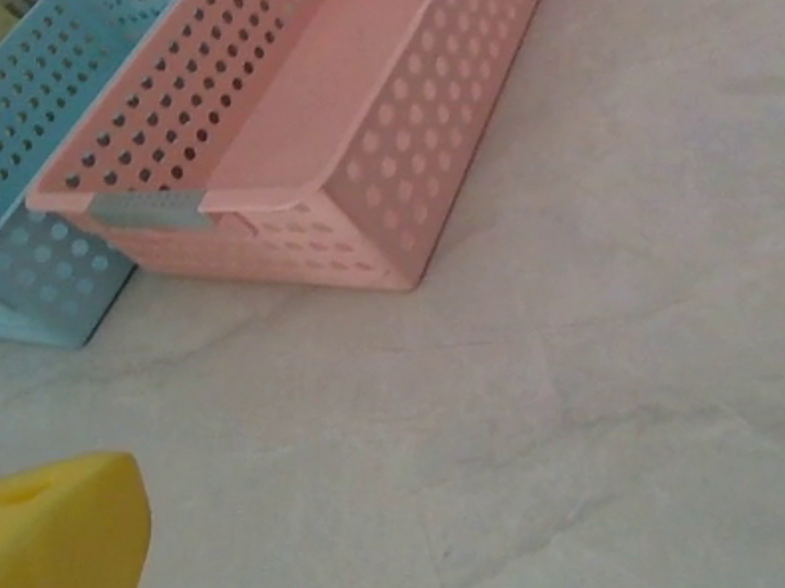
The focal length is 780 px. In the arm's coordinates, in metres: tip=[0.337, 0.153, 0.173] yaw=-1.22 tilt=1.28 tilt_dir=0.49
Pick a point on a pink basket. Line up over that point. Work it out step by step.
Pink basket: at (404, 114)
Where the gripper would land: below the image
Gap right in the image ≈ -0.077 m
Gap up in the image ≈ 0.218 m
Image right, in the arm's axes = (cos(yaw), sin(yaw)) = (cos(-1.22), sin(-1.22)) = (0.344, -0.939)
Image up, in the arm's axes = (-sin(yaw), cos(yaw)) = (0.939, 0.344)
Move = gap right · image right + gap up · image up = -0.077 · (0.344, -0.939) + 0.218 · (0.939, 0.344) = (0.178, 0.147) m
Target = tip + move = (0.337, 0.153) + (0.178, 0.147) = (0.515, 0.300) m
Length of the move = √(0.178² + 0.147²) = 0.231 m
Lined up to begin with (within 0.02 m)? 0.231 ≥ 0.02, so no
